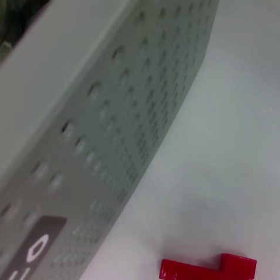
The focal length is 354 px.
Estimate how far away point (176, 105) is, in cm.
18.9
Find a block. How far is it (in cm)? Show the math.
Location: (208, 270)
Edge pixels: (160, 266), (255, 266)
Size in pixels = 255 - 160 = 95 px
Real size ≈ 4.7 cm
Depth = focal length · real size / size in pixels = 354 · 4.7 / 95 = 17.5 cm
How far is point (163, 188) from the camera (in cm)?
20.1
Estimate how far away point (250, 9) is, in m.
0.234
